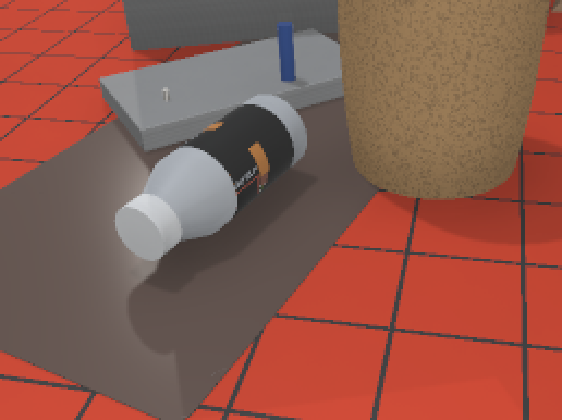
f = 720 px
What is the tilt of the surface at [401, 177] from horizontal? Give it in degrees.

83

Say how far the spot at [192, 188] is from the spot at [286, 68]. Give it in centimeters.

17.7

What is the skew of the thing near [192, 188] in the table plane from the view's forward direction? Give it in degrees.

35

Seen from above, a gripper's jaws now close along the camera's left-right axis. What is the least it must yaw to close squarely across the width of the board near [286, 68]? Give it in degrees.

66

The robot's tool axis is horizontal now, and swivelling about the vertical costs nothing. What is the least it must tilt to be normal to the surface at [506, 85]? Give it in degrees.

3

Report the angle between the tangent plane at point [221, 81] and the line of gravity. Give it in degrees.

90

